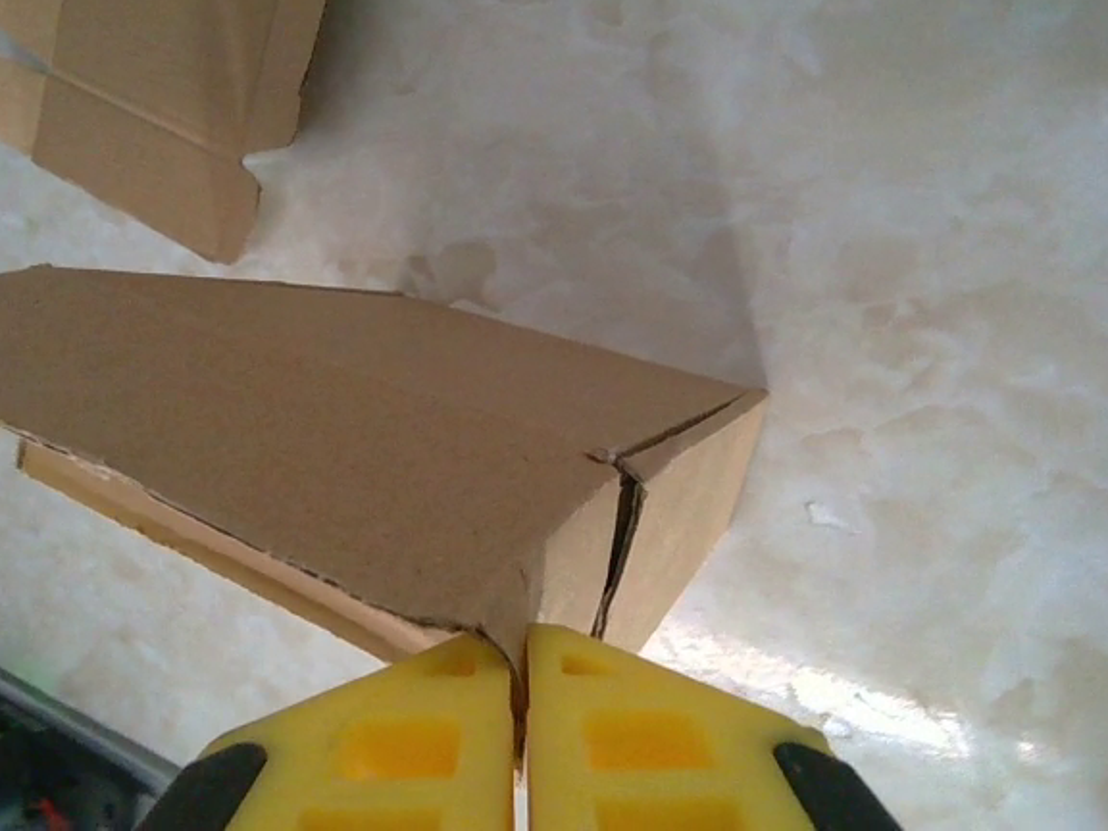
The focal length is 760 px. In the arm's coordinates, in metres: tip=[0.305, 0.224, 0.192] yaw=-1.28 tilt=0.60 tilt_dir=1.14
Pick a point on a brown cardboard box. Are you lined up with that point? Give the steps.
Brown cardboard box: at (172, 18)
Going straight down, the gripper lands at: (613, 580)
Offset right in the image ≈ -0.265 m
Offset up in the image ≈ 0.185 m
Image right, in the arm's axes = (cos(yaw), sin(yaw)) = (cos(-1.28), sin(-1.28)) = (0.287, -0.958)
Image up, in the arm's axes = (-sin(yaw), cos(yaw)) = (0.958, 0.287)
Move = offset right × image right + offset up × image up = -0.265 × (0.287, -0.958) + 0.185 × (0.958, 0.287) = (0.101, 0.307) m
New position = tip + move = (0.305, 0.224) + (0.101, 0.307) = (0.406, 0.531) m
Length of the move = √(0.101² + 0.307²) = 0.323 m
Lined up (within 0.02 m)? 0.323 ≥ 0.02, so no
